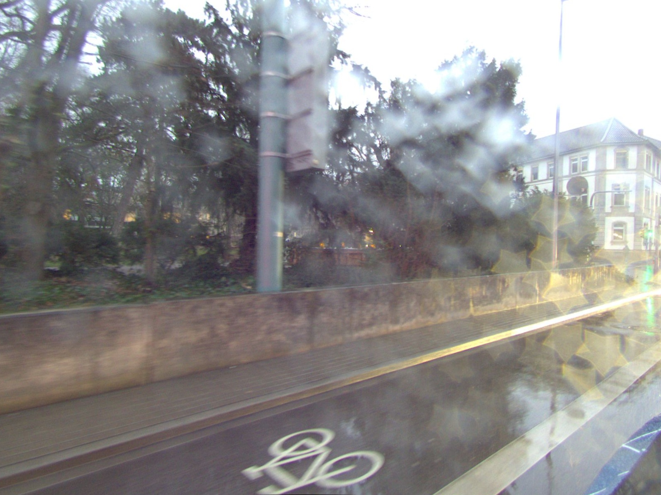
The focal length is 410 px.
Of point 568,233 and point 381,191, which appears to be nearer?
point 381,191

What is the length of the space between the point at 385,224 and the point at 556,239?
6746 mm

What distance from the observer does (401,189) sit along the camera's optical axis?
35.1ft

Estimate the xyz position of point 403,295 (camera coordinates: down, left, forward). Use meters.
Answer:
(0.75, -1.19, 6.81)

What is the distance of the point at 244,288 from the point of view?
23.2ft

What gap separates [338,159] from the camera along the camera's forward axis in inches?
600

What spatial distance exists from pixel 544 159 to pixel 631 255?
1705cm

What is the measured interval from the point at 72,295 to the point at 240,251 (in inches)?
176

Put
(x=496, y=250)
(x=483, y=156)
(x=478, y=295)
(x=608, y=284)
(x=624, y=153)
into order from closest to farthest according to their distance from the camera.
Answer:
(x=478, y=295) < (x=483, y=156) < (x=496, y=250) < (x=608, y=284) < (x=624, y=153)

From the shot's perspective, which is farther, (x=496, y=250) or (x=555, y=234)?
(x=555, y=234)

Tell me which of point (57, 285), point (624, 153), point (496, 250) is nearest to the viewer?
point (57, 285)

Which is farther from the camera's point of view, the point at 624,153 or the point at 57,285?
the point at 624,153

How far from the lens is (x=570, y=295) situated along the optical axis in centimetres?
1215

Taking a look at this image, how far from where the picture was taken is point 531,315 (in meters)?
10.2

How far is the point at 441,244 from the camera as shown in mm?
10705

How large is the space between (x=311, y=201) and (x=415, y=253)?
405cm

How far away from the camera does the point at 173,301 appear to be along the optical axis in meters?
6.56

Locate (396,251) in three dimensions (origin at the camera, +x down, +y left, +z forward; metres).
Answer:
(0.09, -1.51, 9.60)

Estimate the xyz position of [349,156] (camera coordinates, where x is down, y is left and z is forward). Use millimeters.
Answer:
(-3029, -658, 14285)

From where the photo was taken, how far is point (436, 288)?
24.4ft

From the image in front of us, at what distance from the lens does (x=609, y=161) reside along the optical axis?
45531 mm

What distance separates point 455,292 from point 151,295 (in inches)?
223

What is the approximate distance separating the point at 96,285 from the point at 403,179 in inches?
342
